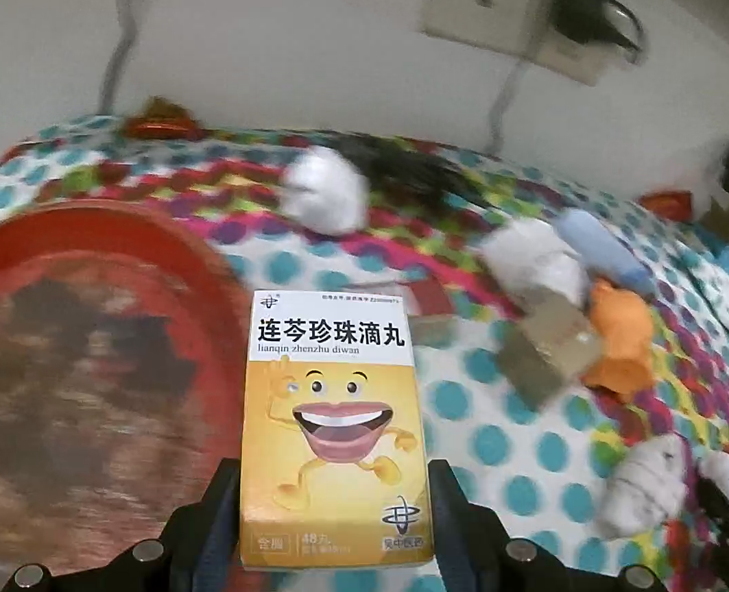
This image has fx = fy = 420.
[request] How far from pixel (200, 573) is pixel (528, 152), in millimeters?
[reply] About 441 mm.
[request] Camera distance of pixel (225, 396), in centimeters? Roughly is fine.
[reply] About 21 cm.
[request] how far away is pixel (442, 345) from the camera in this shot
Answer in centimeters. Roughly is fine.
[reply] About 25 cm.
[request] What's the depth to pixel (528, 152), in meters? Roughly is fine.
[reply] About 0.40 m.
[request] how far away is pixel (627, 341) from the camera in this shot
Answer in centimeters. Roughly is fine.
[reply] About 23 cm.
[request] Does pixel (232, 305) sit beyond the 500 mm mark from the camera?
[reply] No.
